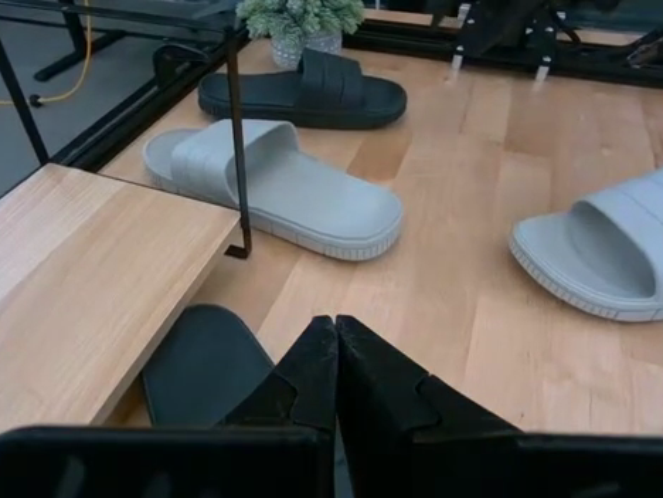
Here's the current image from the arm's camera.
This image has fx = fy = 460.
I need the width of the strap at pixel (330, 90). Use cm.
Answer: Approximately 6.8 centimeters.
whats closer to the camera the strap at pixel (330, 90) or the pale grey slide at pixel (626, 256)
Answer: the pale grey slide
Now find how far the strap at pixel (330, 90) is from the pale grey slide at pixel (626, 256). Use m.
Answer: That's roughly 0.318 meters.
